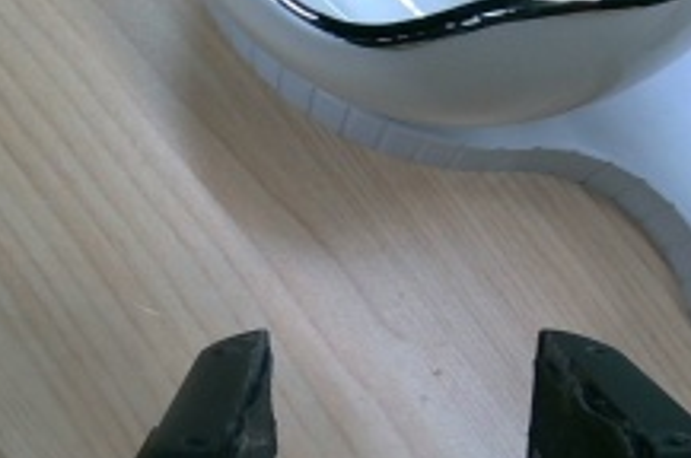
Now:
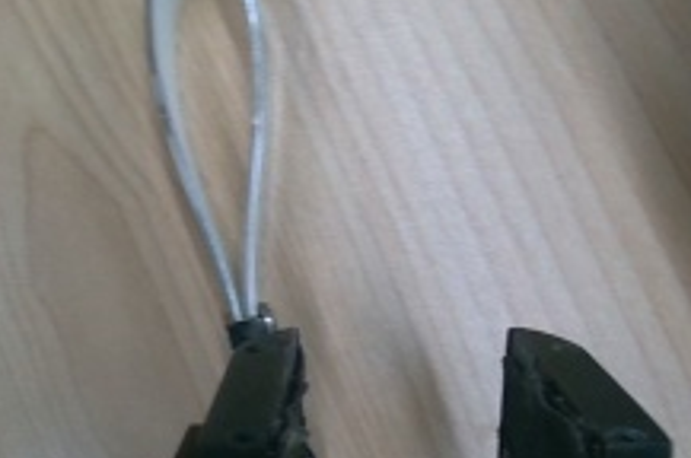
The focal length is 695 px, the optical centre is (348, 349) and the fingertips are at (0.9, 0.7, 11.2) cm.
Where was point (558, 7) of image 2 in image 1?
out of view
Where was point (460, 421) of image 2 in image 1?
[43, 323]
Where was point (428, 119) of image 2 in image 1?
out of view
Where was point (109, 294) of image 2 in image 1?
out of view
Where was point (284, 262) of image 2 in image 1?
out of view
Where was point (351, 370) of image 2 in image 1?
out of view
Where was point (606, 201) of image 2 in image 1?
[125, 128]
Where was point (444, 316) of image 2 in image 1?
[11, 242]
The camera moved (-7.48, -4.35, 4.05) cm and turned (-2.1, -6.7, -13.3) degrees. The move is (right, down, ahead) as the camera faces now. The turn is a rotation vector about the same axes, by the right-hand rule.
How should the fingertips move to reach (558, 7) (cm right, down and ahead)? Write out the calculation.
Same point in image 1: out of view, so can't triangulate
Estimated depth ≈ 14.3 cm
Right of the camera = (x − centre x) × depth / focal length = (558 − 348) × 14.3 / 695 = 4.3 cm
Down from the camera = (y − centre y) × depth / focal length = (7 − 349) × 14.3 / 695 = -7.0 cm
Offset = (right, down, depth) − fingertips = (4.3, -7.0, 14.3) − (0.9, 0.7, 11.2) = (3.4, -7.7, 3.1) cm
Would closing now pinch that exact spot? no
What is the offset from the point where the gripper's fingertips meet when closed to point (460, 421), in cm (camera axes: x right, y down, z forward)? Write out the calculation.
Same point in image 1: (43, 323)
Lens distortion: small
With the camera's turn undone = (43, 323) rotated by (2.1, 6.7, 13.3) degrees = (150, 242)
Shift in x = 150 − 460 = -310 px
Pixels from centre = 150 − 348 = -198 px
Depth = (focal length × move right − pixels from centre × move ahead) / shift = (695 × (-7.48) − (-198) × 4.05) / (-310) = (-5198.6 − (-801.9)) / (-310) = -4396.7 / (-310) = 14.2 cm
Right of the camera = (x − centre x) × depth / focal length = (460 − 348) × 14.2 / 695 = 2.3 cm
Down from the camera = (y − centre y) × depth / focal length = (421 − 349) × 14.2 / 695 = 1.5 cm
Offset = (right, down, depth) − fingertips = (2.3, 1.5, 14.2) − (0.9, 0.7, 11.2) = (1.4, 0.8, 3.0) cm
Would closing now pinch that exact spot? no
